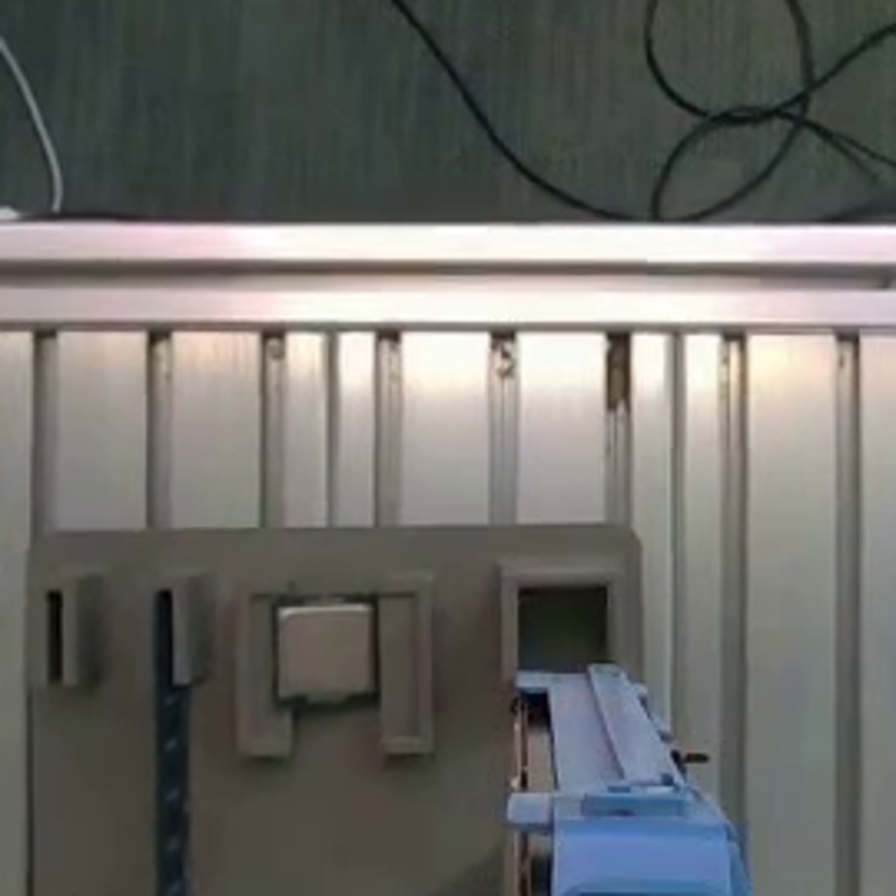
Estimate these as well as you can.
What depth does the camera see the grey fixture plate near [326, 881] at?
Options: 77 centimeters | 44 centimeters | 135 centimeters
44 centimeters

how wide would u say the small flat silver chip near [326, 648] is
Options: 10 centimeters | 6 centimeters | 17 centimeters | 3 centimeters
3 centimeters

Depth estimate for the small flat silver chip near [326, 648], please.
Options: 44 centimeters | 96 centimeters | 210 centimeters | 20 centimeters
44 centimeters

